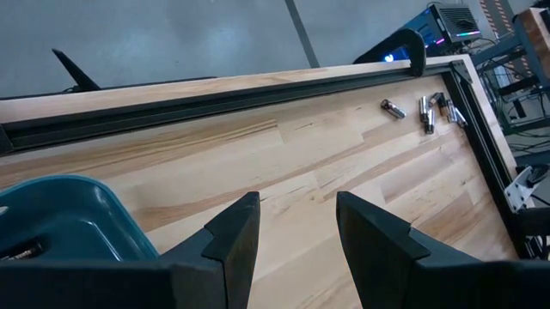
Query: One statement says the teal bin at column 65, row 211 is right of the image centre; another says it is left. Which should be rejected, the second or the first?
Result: the first
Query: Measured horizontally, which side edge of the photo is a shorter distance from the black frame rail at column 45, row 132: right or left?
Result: left
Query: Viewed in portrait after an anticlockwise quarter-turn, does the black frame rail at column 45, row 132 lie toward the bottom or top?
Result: bottom
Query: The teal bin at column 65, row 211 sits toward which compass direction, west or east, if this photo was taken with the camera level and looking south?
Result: east
